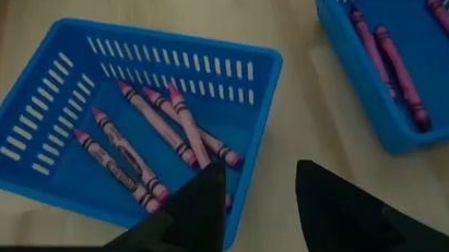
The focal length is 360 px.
Tell me the gap between the fingertips and the blue tray @ (27,158). Use cm. -> 17.9
Which side would I find the red crayon @ (421,117) on relative to my fingers, left or right? -> right
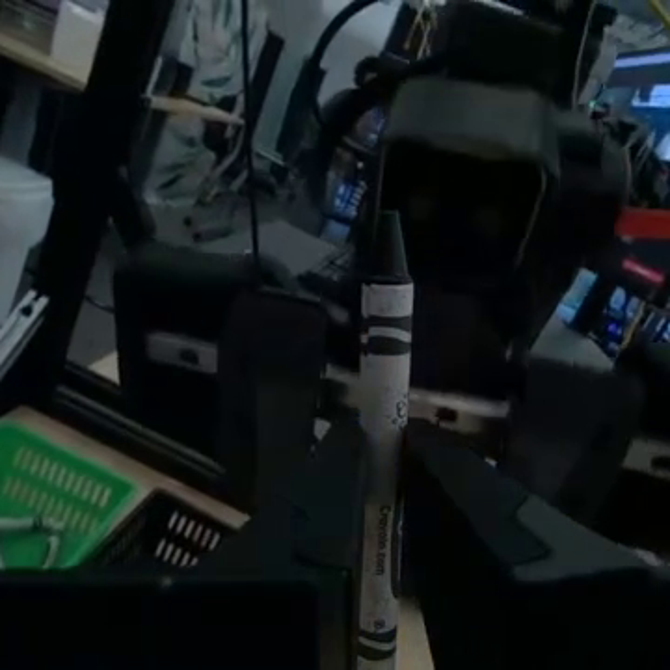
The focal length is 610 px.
Tell me the gap between the fingertips and the grey-white crayon @ (388,291). Use cm. -> 2.9
